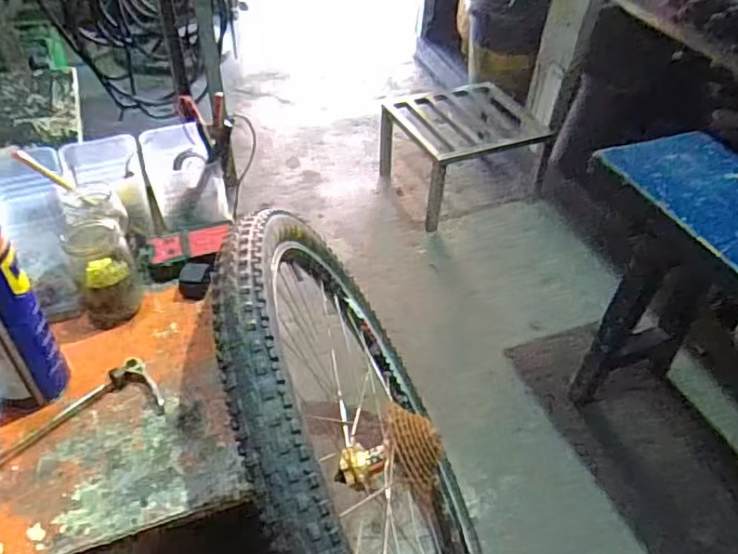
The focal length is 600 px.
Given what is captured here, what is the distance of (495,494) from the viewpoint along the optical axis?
101.9 centimetres

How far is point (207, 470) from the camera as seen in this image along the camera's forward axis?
1.734 feet

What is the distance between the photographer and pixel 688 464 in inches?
42.31

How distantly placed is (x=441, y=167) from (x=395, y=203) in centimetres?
25.6

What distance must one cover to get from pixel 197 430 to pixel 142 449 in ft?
0.162

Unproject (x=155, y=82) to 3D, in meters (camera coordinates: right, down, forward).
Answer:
(-0.607, -0.554, 1.720)

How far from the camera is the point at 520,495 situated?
3.332 feet

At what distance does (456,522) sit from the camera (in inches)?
36.07

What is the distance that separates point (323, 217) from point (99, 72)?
74.5 cm

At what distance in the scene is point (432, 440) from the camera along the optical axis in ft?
2.310

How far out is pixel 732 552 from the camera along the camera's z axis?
0.968m

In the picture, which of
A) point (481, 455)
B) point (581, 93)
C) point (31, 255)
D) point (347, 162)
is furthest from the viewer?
point (347, 162)

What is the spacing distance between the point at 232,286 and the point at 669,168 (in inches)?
29.78

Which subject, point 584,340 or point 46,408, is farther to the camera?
point 584,340

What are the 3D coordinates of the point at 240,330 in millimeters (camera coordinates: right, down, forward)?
(-102, 43, 481)

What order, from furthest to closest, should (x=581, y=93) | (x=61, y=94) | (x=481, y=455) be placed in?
(x=581, y=93), (x=481, y=455), (x=61, y=94)

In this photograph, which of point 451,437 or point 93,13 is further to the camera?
point 93,13

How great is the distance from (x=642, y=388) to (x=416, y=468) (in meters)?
0.681

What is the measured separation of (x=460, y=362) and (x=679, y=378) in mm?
435

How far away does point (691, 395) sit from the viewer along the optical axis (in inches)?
46.94

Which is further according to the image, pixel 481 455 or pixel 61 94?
pixel 481 455

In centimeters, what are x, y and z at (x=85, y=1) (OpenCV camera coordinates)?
(-72.4, -70.3, 154.3)

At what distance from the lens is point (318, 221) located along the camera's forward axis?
5.112ft
